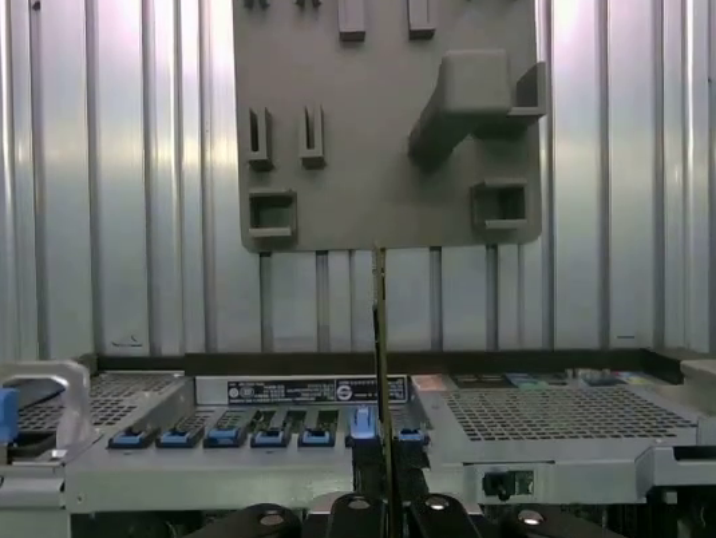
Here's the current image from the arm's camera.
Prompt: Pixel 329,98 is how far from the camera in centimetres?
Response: Around 36.0 centimeters.

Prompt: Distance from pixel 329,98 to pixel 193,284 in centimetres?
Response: That's roughly 16.0 centimeters.

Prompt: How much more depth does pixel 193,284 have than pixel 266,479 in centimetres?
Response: Close to 16.7 centimeters.

